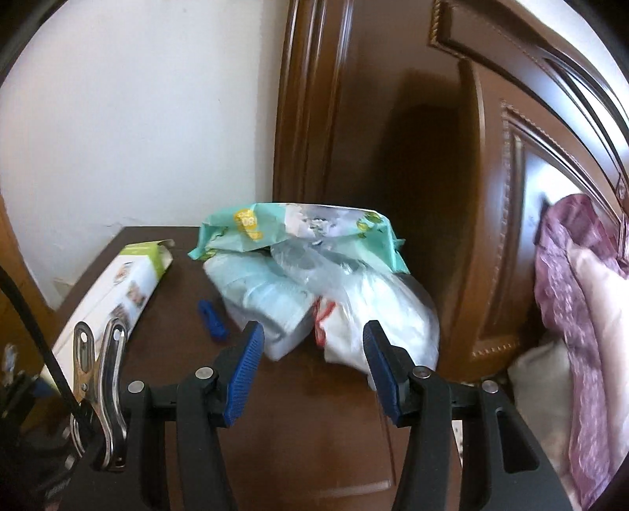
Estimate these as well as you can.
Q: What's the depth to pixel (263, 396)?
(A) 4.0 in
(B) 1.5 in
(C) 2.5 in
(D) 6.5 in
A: D
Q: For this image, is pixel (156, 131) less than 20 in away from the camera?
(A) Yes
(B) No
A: A
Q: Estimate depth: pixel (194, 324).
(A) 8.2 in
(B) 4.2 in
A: A
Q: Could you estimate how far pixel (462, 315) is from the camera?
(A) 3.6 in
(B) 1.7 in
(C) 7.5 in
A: C
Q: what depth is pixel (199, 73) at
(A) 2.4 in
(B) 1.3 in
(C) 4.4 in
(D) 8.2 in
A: D
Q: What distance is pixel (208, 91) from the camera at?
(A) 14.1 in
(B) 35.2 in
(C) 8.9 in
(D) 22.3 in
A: C
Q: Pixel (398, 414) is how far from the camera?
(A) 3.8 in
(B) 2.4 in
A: B
